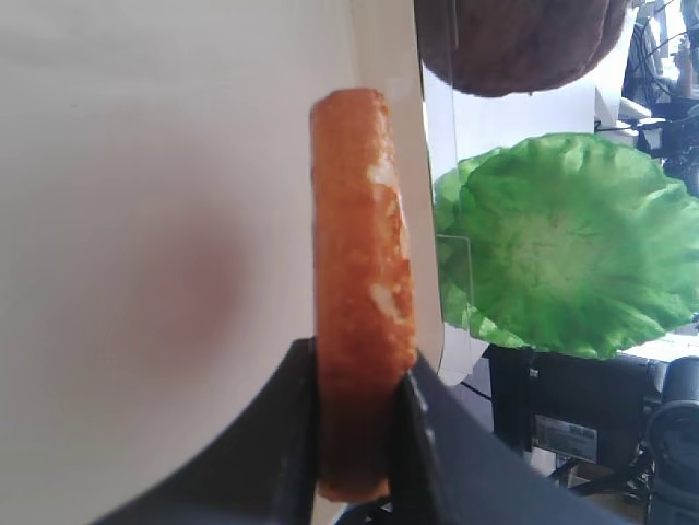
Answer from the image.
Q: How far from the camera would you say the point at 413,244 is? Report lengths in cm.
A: 25 centimeters.
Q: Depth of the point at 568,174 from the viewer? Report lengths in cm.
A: 25 centimeters.
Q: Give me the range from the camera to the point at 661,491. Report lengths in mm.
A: 419 millimeters.
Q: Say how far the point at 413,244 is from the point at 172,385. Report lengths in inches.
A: 5 inches.
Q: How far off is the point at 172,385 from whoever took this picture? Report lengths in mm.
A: 160 millimeters.
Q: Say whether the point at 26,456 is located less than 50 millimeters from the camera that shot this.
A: Nope.
